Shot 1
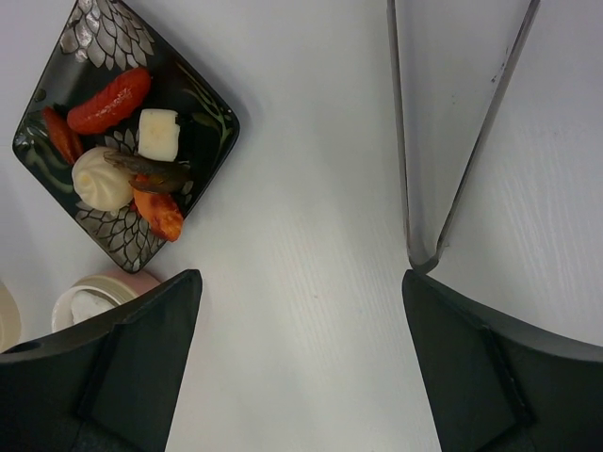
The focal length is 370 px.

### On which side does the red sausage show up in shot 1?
left

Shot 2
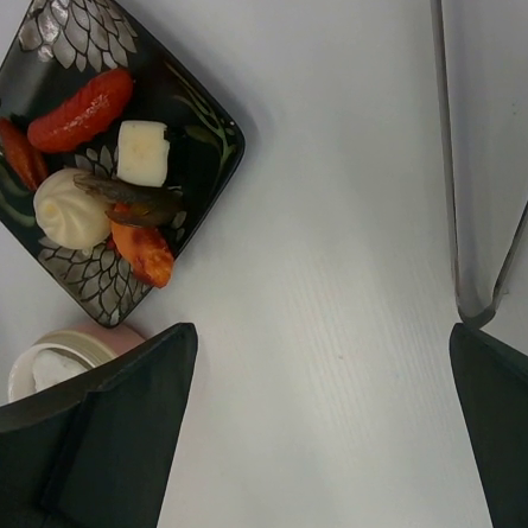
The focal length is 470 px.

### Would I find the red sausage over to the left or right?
left

